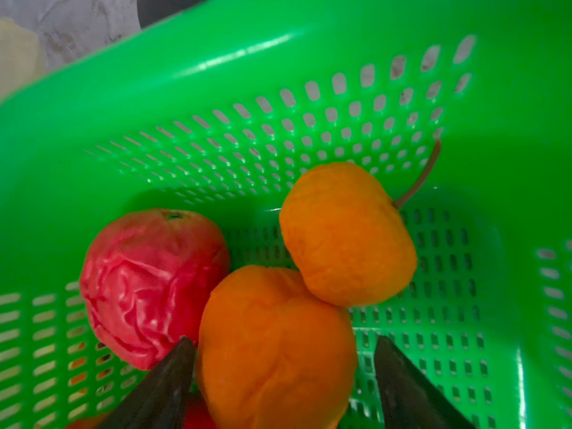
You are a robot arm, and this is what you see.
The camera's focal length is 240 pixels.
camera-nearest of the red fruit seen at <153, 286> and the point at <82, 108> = The point at <82, 108>.
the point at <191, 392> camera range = 9.4 centimetres.
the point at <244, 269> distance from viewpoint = 10.3 centimetres.
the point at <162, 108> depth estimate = 7.3 centimetres.
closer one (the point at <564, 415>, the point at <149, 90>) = The point at <149, 90>.
